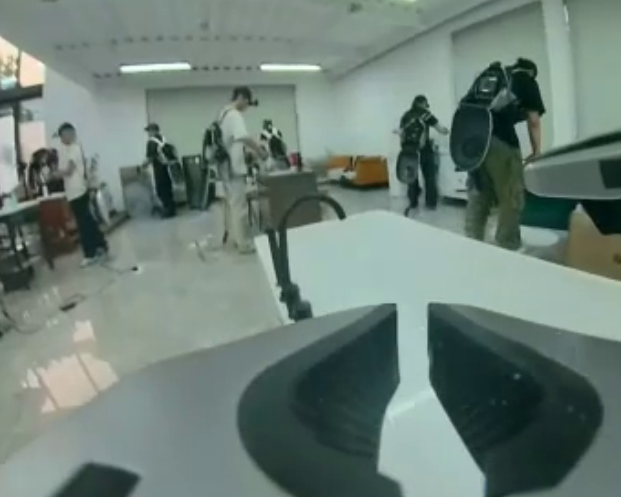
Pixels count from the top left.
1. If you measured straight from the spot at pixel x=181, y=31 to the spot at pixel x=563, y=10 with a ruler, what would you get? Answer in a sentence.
I'd say 5.40 metres.
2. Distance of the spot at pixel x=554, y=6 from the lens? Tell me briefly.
Roughly 1.43 metres.
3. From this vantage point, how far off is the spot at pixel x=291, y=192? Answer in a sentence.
The depth is 2.63 metres.
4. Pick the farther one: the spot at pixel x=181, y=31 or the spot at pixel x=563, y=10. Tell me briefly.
Farther: the spot at pixel x=181, y=31
